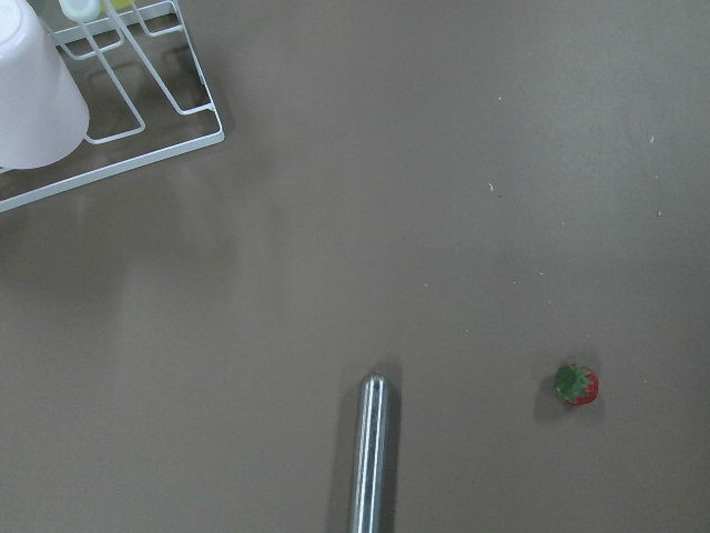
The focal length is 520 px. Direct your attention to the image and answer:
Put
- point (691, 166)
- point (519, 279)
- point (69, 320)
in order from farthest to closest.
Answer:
point (691, 166), point (519, 279), point (69, 320)

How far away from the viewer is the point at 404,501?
383 mm

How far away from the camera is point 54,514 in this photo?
356 mm

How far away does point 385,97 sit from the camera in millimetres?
457

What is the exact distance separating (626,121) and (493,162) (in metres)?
0.139

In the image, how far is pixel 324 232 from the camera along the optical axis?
1.387ft

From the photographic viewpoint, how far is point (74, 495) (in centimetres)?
36.0

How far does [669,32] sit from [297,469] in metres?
0.535

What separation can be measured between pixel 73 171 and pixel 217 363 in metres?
0.194

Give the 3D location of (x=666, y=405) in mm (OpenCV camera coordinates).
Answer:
(254, 111, 420)

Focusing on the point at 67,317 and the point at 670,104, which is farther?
the point at 670,104

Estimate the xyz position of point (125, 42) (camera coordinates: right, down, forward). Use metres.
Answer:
(-0.198, -0.195, 0.443)

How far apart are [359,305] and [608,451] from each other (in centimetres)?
22.7

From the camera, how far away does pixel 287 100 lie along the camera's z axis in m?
0.447

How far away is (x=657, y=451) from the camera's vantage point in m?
0.411

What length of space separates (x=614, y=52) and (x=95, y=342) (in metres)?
0.525

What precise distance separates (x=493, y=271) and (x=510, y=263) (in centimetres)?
1.7

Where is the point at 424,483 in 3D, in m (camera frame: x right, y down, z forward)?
(0.052, 0.160, 0.387)

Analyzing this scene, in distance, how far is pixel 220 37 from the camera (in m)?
0.454

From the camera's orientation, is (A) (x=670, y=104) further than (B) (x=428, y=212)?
Yes

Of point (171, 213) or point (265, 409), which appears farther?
point (171, 213)

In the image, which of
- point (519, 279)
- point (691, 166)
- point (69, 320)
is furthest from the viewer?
point (691, 166)

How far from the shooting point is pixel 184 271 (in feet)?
1.325
